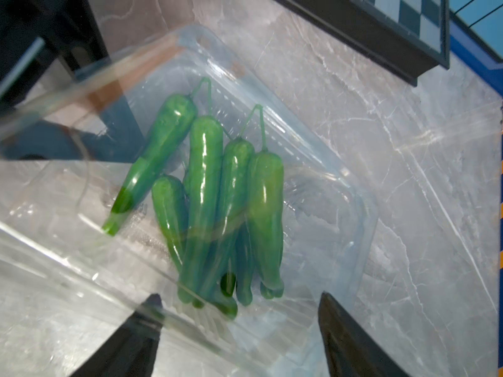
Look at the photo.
Is the pepper at pixel (177, 113) on the left or right of the gripper as seen in the photo?

Left.

From the tips of the fingers, how far forward along the approach axis is the pepper at pixel (177, 113), in centimeters?

7.6 cm.

What vertical correction in the tool frame aligns the tool tip with the pepper at pixel (177, 113), in centimeters?

Up: 6.5 cm.

